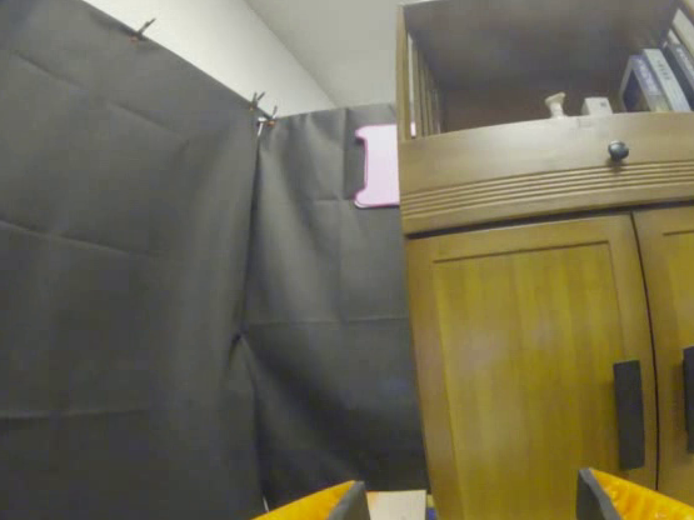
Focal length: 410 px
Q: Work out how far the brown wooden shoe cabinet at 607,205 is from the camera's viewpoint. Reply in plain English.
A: Maybe 0.397 m.
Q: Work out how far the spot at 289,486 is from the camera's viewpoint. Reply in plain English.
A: Maybe 0.981 m.
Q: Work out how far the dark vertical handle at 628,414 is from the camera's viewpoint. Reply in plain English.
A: Maybe 0.307 m.
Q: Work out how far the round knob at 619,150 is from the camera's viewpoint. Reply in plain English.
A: Maybe 0.391 m.
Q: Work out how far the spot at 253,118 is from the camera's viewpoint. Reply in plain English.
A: Maybe 1.483 m.
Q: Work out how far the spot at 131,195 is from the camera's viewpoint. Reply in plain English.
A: Maybe 0.944 m.
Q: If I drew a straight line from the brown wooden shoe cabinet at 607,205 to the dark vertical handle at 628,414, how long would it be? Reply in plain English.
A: My estimate is 0.280 m.
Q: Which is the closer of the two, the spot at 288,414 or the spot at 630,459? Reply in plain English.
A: The spot at 630,459 is closest.
